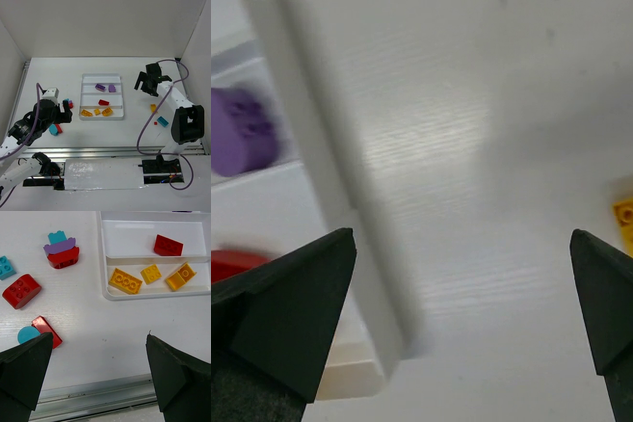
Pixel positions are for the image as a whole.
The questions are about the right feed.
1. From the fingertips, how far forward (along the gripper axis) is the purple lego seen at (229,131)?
10.8 centimetres.
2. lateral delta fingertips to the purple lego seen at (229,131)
15.9 centimetres left.
